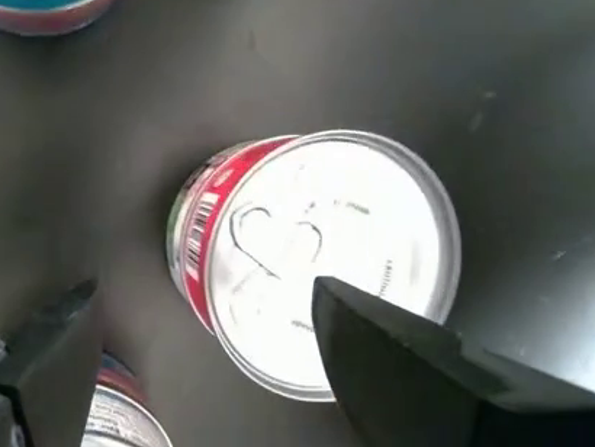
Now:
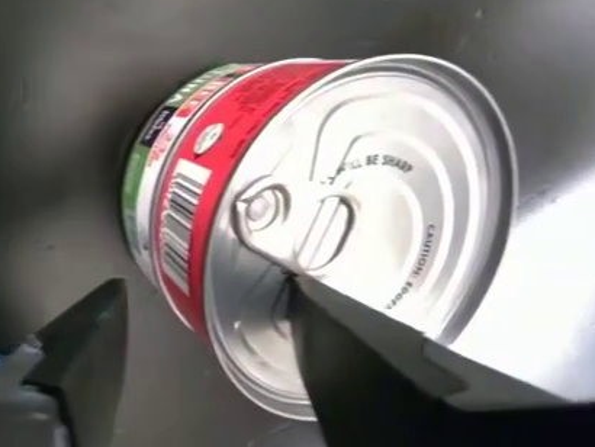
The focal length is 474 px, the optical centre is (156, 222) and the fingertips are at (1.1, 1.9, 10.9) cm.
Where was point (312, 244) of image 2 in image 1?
[292, 253]
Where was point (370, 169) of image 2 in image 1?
[336, 208]
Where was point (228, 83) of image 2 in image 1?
[244, 152]
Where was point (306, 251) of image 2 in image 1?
[288, 258]
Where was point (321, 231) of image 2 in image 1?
[298, 245]
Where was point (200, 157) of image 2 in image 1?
[216, 189]
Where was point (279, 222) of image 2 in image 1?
[267, 237]
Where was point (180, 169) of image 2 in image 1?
[203, 198]
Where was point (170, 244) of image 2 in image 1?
[191, 248]
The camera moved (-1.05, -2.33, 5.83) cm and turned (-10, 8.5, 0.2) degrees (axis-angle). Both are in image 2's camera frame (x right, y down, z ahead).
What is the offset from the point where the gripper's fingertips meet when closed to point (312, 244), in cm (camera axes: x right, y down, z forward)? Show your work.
Same point in image 1: (292, 253)
Lens distortion: small
Corrected for the turn = (292, 253) rotated by (10, -8.5, -0.2) degrees = (219, 170)
Shift in x = 219 - 312 = -93 px
Pixels from centre = 219 - 156 = 63 px
Depth = (focal length * move right - pixels from centre * move ahead) / shift = (474 * (-1.05) - 63 * 5.83) / (-93) = (-497.7 - 367.29) / (-93) = -864.99 / (-93) = 9.3 cm
Right of the camera = (x - centre x) * depth / focal length = (312 - 156) * 9.3 / 474 = 3.1 cm
Down from the camera = (y - centre y) * depth / focal length = (244 - 222) * 9.3 / 474 = 0.4 cm
Offset = (right, down, depth) - fingertips = (3.1, 0.4, 9.3) - (1.1, 1.9, 10.9) = (2.0, -1.5, -1.6) cm
Between the fingers? no
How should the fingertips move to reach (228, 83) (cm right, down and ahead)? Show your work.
Same point in image 1: (244, 152)
Lens distortion: small
Corrected for the turn = (244, 152) rotated by (10, -8.5, -0.2) degrees = (174, 66)
Shift in x = 174 - 228 = -54 px
Pixels from centre = 174 - 156 = 18 px
Depth = (focal length * move right - pixels from centre * move ahead) / shift = (474 * (-1.05) - 18 * 5.83) / (-54) = (-497.7 - 104.94) / (-54) = -602.64 / (-54) = 11.2 cm
Right of the camera = (x - centre x) * depth / focal length = (228 - 156) * 11.2 / 474 = 1.7 cm
Down from the camera = (y - centre y) * depth / focal length = (83 - 222) * 11.2 / 474 = -3.3 cm
Offset = (right, down, depth) - fingertips = (1.7, -3.3, 11.2) - (1.1, 1.9, 10.9) = (0.6, -5.2, 0.3) cm
Between the fingers? no
